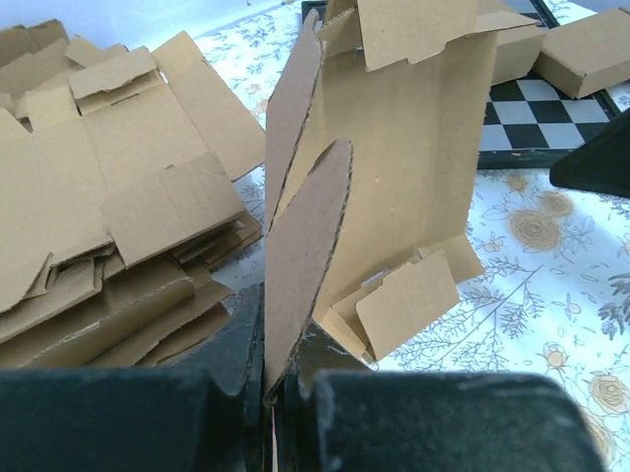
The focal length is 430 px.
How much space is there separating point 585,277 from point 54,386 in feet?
1.352

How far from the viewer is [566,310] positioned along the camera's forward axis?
0.347 metres

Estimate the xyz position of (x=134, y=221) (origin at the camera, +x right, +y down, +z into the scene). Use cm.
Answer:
(-11.9, -0.9, 27.6)

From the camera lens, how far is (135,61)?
1.397ft

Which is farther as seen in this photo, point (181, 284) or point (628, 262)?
point (628, 262)

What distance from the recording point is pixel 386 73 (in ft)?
0.786

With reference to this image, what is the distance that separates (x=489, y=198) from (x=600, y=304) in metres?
0.124

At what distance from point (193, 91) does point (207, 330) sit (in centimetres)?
23.9

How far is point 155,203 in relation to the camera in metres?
0.281

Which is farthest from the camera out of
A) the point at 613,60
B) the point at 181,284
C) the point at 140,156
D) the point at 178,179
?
the point at 613,60

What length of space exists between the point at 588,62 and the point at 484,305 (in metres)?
0.294

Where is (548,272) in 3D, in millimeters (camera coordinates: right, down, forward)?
(191, 30, 367)

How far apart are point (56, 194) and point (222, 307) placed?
0.559 ft

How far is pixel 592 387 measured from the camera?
0.312 meters

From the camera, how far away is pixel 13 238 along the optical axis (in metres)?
0.311

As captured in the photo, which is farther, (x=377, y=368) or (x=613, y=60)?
(x=613, y=60)

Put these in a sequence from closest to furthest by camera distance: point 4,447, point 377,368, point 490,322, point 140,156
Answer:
point 4,447
point 377,368
point 490,322
point 140,156

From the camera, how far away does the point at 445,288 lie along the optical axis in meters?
0.338

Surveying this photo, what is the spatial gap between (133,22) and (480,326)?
1.759 ft

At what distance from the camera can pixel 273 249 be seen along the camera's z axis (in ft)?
0.342

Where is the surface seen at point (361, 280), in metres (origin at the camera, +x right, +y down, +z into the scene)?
(0.035, 0.034, 0.336)

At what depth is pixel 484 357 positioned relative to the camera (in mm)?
323
